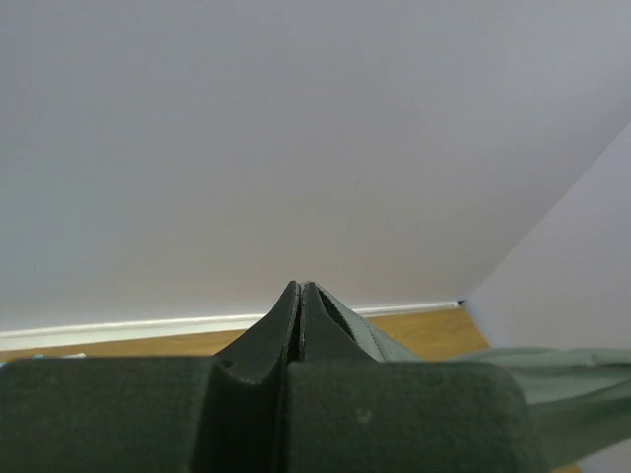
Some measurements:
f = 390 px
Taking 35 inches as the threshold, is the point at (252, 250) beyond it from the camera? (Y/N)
N
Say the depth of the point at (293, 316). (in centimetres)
It's 10.7 centimetres away.
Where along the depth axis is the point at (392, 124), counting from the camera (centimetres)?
I'd say 55.7 centimetres.
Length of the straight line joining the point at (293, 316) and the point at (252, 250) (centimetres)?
approx 54.1 centimetres
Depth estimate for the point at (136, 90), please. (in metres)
I'd say 0.402 metres.
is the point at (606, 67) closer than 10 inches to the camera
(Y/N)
N
